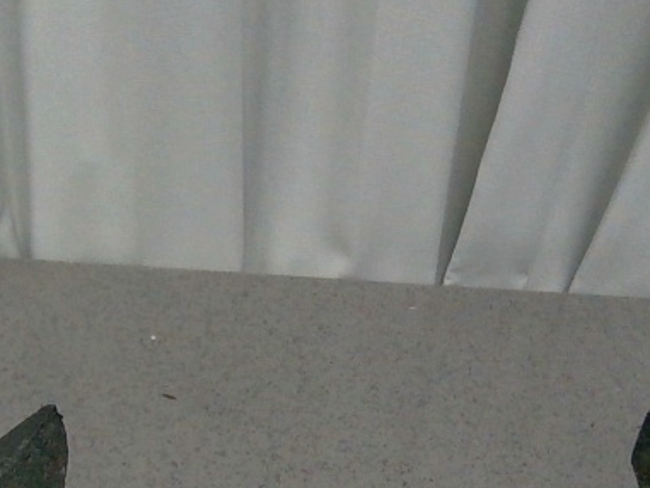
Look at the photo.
What's the length of the vector from point <381, 164> to point <628, 429> in inches? Tell me briefly.
11.4 in
Roughly how far is point <541, 355> from point <152, 57> in the actual scene in inches? Tell me briefly.
Straight line: 16.0 in.
Estimate, in the real 3D scene, the distance from point <574, 354> to point <120, 355>. [inches] Tell me briefly.
Straight line: 15.1 in.
Camera-to-point <628, 429> range in inches? Tell me briefly.
It's about 20.4 in away.
Quick sanity check: point <152, 57> more than 50 in out from the camera?
no
Check whether the distance from the camera to point <574, 354> is below 10 in.
no
